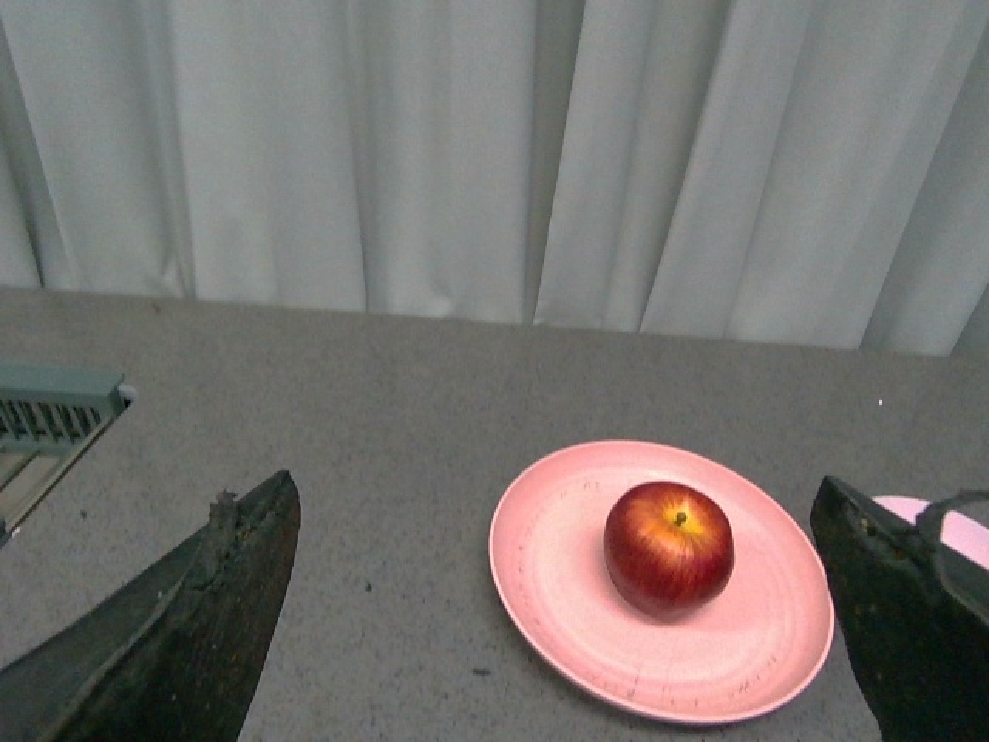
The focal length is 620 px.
[request] If the camera rolled a half turn around its lens axis, which side of the image would the apple at <668, 534> be on, left or right?
[reply] left
[request] If a crop mistakenly cut the part of the pink plate at <730, 663> out of the photo, which half was kept, right or left?
[reply] left
[request] With a left-right mirroring error, which side of the gripper would the apple at <668, 534> show up on in the camera image, right or left?
[reply] left
